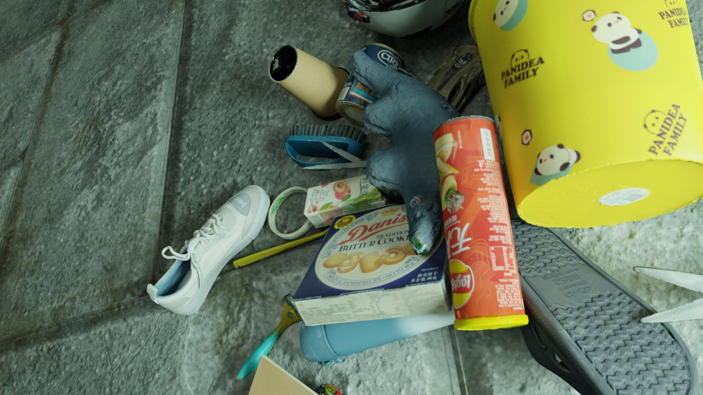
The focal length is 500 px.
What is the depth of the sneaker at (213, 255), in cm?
79.7
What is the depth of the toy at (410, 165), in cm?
65.3
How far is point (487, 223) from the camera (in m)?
0.49
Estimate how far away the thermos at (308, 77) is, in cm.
81.3
